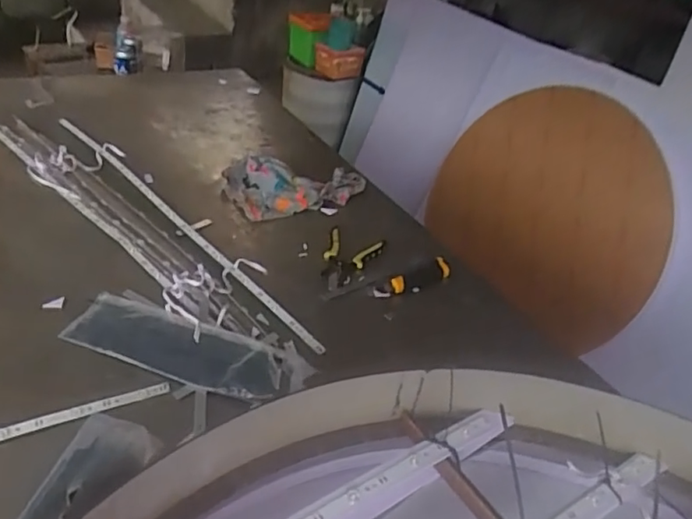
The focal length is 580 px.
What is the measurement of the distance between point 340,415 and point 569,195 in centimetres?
155.4

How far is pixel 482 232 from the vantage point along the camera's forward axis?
2.167 meters

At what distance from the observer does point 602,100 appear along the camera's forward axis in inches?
68.82

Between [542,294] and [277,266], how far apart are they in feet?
4.032

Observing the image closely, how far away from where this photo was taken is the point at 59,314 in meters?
0.838

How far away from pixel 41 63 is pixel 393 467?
2.319m

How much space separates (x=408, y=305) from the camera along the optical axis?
0.955 m

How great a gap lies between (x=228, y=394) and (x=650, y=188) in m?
1.460

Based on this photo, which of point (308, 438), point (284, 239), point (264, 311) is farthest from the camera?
point (284, 239)

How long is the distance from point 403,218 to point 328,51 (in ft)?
6.091

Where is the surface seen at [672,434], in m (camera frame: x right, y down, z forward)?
(0.359, 0.193, 0.643)

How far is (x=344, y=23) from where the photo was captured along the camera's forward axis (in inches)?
106.85

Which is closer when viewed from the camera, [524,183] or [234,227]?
[234,227]

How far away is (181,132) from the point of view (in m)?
1.394

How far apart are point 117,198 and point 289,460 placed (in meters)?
0.695

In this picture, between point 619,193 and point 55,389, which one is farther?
point 619,193

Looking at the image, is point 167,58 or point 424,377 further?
point 167,58

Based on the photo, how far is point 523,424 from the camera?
676mm

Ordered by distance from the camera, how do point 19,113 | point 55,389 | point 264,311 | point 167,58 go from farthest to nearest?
point 167,58 > point 19,113 > point 264,311 > point 55,389

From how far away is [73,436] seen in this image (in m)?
0.673

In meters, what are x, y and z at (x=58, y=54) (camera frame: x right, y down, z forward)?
(-1.133, -0.807, 2.303)

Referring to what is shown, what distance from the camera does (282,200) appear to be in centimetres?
114.5

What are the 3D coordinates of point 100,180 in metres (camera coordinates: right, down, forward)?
(-0.481, -0.155, 1.142)
